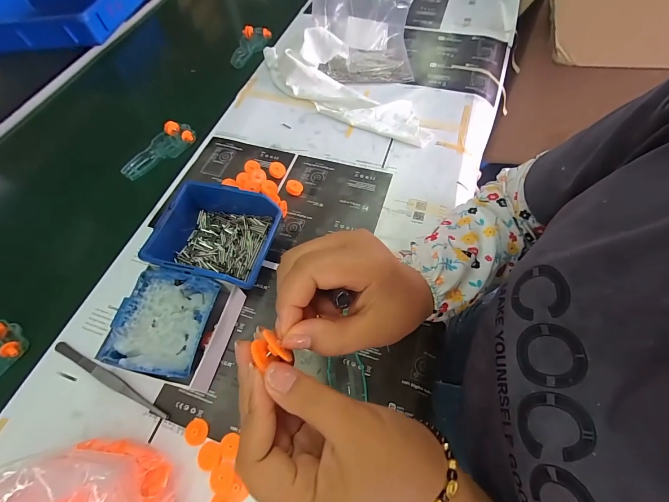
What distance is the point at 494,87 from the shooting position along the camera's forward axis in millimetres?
548

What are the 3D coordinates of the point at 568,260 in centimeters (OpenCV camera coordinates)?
(14.5, 0.6, 19.7)

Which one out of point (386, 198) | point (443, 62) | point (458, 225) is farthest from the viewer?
point (443, 62)

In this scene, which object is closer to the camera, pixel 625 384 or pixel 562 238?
pixel 625 384

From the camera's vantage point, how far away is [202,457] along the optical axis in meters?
0.29

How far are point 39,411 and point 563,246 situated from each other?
1.595 ft

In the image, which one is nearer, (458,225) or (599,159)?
(599,159)

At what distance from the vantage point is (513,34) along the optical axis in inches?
23.74

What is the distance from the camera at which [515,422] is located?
0.20 m

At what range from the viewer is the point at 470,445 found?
320mm

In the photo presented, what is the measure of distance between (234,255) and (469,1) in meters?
0.72

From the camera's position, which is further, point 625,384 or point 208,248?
point 208,248

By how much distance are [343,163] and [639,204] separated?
0.35 m

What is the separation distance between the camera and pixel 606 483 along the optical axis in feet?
0.49

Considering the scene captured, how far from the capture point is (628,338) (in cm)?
16.3

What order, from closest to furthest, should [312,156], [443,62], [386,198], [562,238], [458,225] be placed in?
[562,238]
[458,225]
[386,198]
[312,156]
[443,62]

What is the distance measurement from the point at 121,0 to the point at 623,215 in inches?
40.48

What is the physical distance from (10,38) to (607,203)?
3.533 ft

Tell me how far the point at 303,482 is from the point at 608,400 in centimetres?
16.2

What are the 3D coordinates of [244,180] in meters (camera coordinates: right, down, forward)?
(-0.125, -0.098, 0.439)

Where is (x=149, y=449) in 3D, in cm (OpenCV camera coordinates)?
(-16.6, 17.7, 28.3)

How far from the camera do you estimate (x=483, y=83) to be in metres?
0.54

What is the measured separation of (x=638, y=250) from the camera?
16.4 cm
